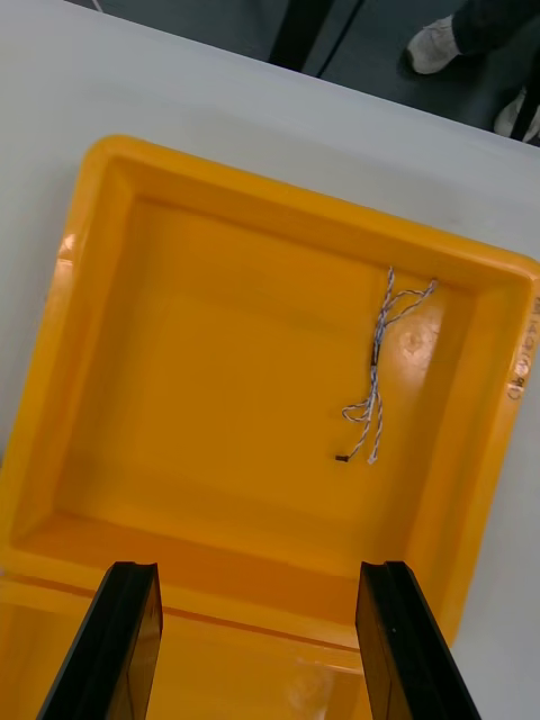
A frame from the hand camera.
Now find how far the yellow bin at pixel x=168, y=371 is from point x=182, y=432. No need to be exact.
0.05 meters
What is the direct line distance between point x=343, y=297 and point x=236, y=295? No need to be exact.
0.09 meters
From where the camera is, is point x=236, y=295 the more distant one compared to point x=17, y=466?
Yes
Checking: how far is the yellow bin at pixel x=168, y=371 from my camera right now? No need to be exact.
0.37 meters
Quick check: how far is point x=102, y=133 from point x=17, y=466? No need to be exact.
0.27 meters
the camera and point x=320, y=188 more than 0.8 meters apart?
No
